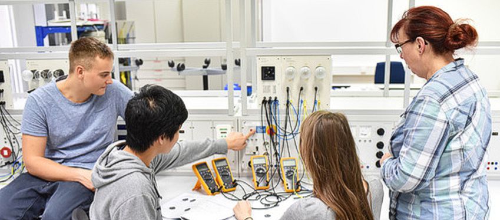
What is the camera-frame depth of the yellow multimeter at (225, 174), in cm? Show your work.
Edges: (217, 157), (229, 192)
Real size across the line of sight ≈ 18.2 cm
Apparent size = √((229 − 217)² + (192 − 157)²) = 37 px
Focal length ≈ 400 px
Depth = focal length × real size / apparent size = 400 × 18.2 / 37 = 196.8 cm
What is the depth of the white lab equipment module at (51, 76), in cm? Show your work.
Edges: (26, 68), (68, 68)
Real size across the line of sight ≈ 22.6 cm
Apparent size = 68 − 26 = 42 px
Depth = focal length × real size / apparent size = 400 × 22.6 / 42 = 215.2 cm
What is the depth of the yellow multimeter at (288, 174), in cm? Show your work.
Edges: (288, 157), (291, 192)
Real size across the line of sight ≈ 17.7 cm
Apparent size = √((291 − 288)² + (192 − 157)²) = 35 px
Depth = focal length × real size / apparent size = 400 × 17.7 / 35 = 202.3 cm
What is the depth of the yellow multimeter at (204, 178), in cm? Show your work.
Edges: (206, 161), (206, 194)
Real size across the line of sight ≈ 16.0 cm
Apparent size = 194 − 161 = 33 px
Depth = focal length × real size / apparent size = 400 × 16.0 / 33 = 193.9 cm
